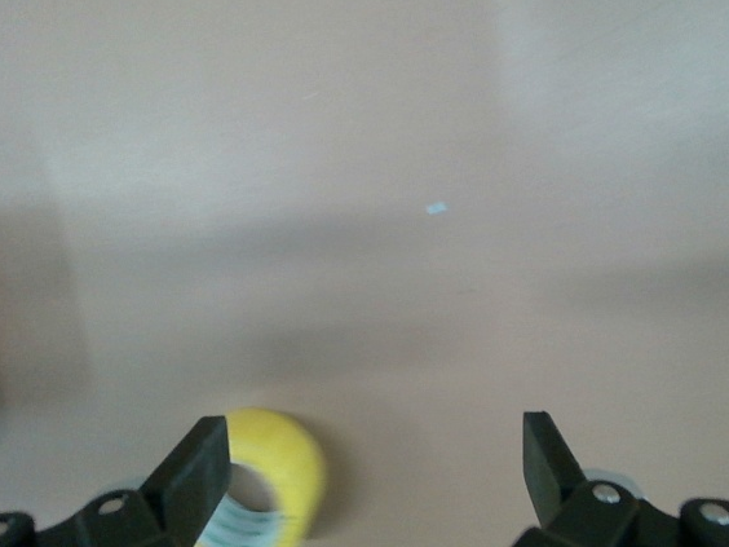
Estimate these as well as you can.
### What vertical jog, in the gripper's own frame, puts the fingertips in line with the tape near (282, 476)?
13.1 cm down

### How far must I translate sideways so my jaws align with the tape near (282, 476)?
7.9 cm left

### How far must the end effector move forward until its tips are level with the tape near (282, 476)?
17.8 cm

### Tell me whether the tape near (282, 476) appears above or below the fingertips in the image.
below

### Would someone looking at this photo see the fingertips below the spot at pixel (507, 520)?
no

